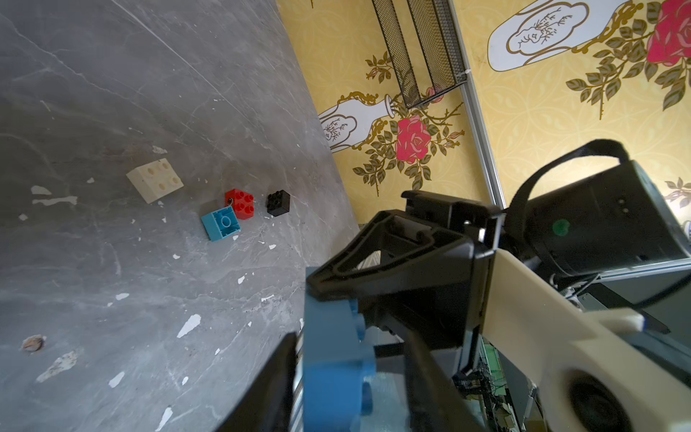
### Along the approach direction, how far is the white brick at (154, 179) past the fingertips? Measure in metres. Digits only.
0.164

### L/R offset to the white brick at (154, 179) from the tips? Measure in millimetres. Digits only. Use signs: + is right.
-191

